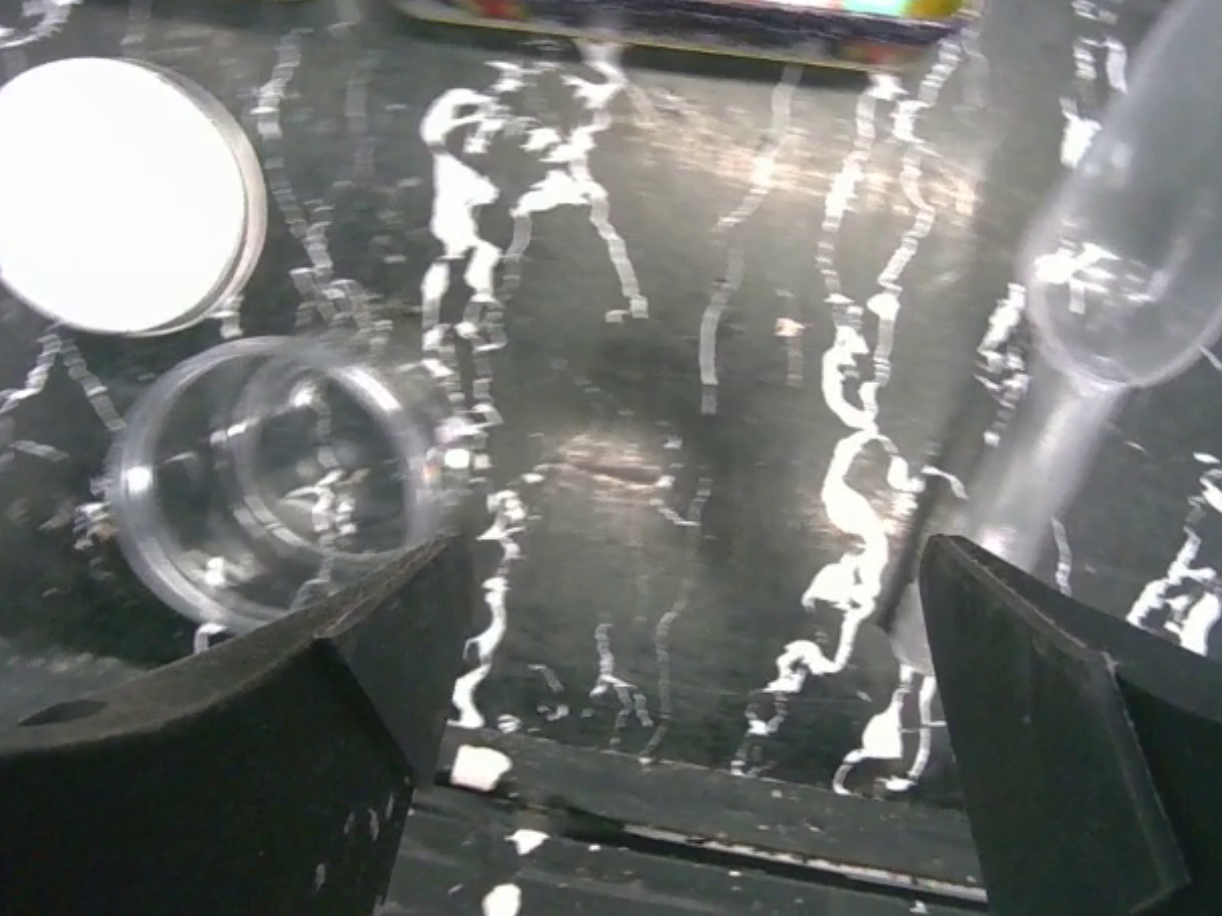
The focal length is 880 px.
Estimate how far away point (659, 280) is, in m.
0.28
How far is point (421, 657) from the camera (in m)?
0.13
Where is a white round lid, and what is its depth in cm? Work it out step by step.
Location: (105, 192)
Opposite edges: (103, 59), (103, 333)
Apparent size = 333 - 59 = 274 px
True size ≈ 8.2 cm
Depth = focal length × true size / apparent size = 880 × 8.2 / 274 = 26.3 cm
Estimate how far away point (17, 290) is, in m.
0.28
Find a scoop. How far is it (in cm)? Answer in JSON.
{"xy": [1148, 246], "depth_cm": 28.5}
